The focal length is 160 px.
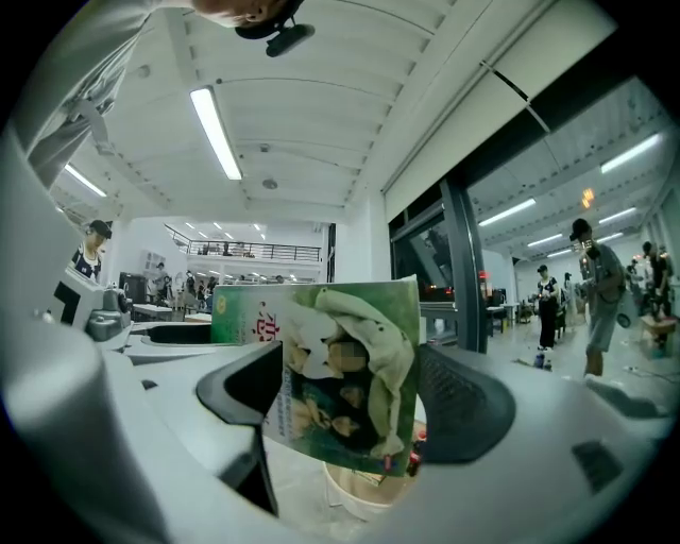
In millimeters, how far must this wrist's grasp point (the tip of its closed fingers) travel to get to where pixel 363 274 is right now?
1887

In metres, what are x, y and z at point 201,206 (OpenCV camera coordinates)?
(-2.928, -1.236, 2.459)

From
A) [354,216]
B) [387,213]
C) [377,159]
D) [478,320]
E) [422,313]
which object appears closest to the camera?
[478,320]

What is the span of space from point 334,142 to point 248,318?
2.01 meters

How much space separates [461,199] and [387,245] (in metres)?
0.96

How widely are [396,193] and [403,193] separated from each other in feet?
0.47

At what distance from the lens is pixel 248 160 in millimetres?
1647

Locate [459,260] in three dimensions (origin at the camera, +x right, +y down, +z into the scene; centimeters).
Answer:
(73.9, -4.4, 91.4)

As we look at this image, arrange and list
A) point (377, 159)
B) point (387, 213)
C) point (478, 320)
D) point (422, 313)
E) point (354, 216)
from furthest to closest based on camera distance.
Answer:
point (354, 216), point (387, 213), point (377, 159), point (422, 313), point (478, 320)

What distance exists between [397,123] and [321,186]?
150.6 centimetres

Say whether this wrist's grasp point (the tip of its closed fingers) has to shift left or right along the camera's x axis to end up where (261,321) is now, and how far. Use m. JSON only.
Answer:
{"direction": "left", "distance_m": 0.067}

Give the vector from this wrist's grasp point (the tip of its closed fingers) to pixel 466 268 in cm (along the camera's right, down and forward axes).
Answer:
(79.0, -4.9, 78.4)

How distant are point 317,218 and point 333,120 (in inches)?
68.89

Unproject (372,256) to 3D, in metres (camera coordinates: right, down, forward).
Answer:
(0.299, -0.125, 1.787)

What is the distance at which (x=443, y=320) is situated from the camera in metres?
1.08

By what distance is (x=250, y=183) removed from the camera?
2089mm

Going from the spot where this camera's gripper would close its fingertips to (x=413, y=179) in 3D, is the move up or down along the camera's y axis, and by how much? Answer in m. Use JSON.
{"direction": "up", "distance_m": 0.889}

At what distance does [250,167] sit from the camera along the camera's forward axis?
176.6 cm

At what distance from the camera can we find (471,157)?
0.93 m

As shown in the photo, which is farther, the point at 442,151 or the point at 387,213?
the point at 387,213

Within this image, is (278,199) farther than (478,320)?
Yes

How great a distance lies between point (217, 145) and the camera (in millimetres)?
1040

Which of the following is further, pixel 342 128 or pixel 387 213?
pixel 387 213

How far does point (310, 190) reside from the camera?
95.12 inches

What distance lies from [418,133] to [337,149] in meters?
0.93

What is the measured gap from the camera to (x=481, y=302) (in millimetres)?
880

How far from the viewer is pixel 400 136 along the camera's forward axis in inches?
45.90
